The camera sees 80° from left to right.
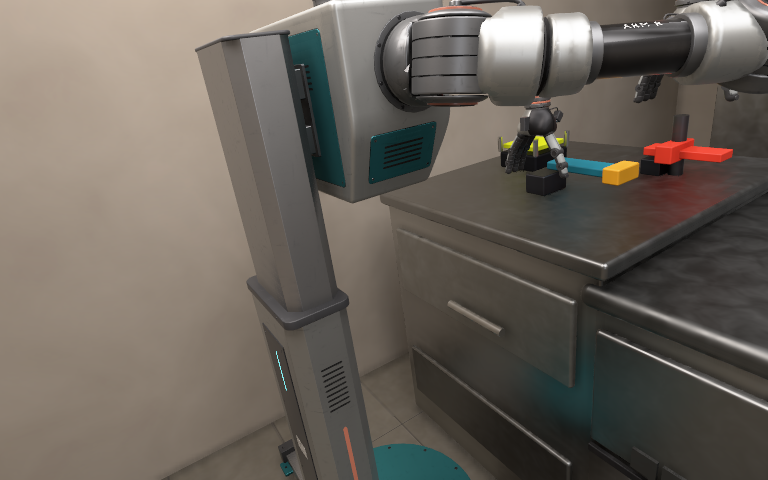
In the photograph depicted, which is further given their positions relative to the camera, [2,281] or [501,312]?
[2,281]

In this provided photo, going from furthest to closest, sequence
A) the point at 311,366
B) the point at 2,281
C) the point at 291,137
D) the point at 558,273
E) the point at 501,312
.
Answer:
the point at 2,281, the point at 501,312, the point at 558,273, the point at 311,366, the point at 291,137

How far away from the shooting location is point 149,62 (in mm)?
1303

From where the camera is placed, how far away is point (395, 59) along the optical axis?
1.901 feet

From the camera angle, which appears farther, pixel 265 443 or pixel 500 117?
pixel 500 117

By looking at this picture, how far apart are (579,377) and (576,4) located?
1.886 metres

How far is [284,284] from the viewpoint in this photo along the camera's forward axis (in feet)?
2.373

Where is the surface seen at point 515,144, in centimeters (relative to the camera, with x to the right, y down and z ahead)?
(32.7, -23.7, 113.0)

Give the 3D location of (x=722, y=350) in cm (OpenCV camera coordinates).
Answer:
(52.7, 17.2, 70.8)

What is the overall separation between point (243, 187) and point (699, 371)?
82.1cm

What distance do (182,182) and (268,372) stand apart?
796 mm

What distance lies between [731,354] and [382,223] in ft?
4.331

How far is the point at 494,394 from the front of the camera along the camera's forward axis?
1319mm

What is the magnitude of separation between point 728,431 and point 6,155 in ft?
5.565

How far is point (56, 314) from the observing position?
1.338 metres

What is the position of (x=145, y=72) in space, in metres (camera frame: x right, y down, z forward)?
(-0.684, -0.480, 1.304)

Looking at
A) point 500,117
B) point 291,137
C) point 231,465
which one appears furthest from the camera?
point 500,117

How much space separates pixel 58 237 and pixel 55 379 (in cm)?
44.5

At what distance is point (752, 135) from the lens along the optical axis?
6.139 feet

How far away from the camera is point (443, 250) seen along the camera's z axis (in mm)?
1284

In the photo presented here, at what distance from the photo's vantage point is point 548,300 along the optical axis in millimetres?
997

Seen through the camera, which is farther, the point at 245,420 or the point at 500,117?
the point at 500,117

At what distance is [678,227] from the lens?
960 mm
